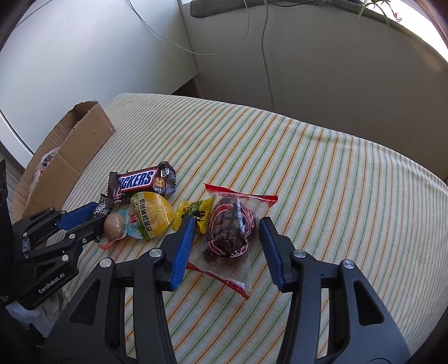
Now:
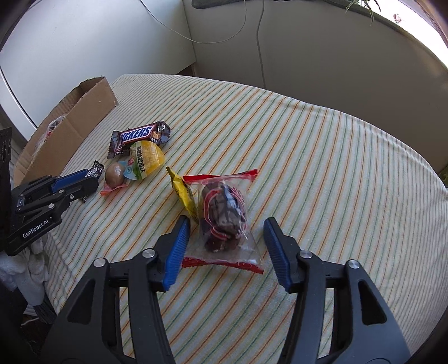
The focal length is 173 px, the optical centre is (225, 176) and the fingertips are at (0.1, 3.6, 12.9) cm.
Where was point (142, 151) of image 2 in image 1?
[146, 205]
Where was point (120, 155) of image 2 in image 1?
[120, 203]
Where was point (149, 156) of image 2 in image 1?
[155, 212]
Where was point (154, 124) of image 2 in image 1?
[156, 167]
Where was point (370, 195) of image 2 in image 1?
[386, 234]
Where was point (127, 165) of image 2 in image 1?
[130, 222]
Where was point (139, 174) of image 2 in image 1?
[146, 234]
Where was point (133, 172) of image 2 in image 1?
[139, 230]
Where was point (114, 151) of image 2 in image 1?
[113, 197]
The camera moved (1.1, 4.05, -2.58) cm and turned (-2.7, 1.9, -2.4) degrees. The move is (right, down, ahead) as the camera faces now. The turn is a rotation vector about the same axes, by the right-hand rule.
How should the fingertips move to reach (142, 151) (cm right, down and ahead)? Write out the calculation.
Same point in image 1: (146, 205)
Lens distortion: too large to triangulate
Depth by eye ≈ 15.6 cm
Right of the camera ≈ -8.2 cm
Down from the camera ≈ -2.5 cm
From the fingertips = (right, down, depth) − fingertips = (-8.2, -2.5, 15.6) − (0.1, 3.6, 12.9) = (-8.3, -6.1, 2.7) cm
If I closed now, would that point be between the fingertips? no
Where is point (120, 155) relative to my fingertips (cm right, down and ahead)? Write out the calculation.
Same point in image 1: (120, 203)
Lens distortion: too large to triangulate
Depth by eye ≈ 17.7 cm
Right of the camera ≈ -12.4 cm
Down from the camera ≈ -2.5 cm
From the fingertips = (right, down, depth) − fingertips = (-12.4, -2.5, 17.7) − (0.1, 3.6, 12.9) = (-12.5, -6.1, 4.8) cm
If I closed now, would that point be between the fingertips? no
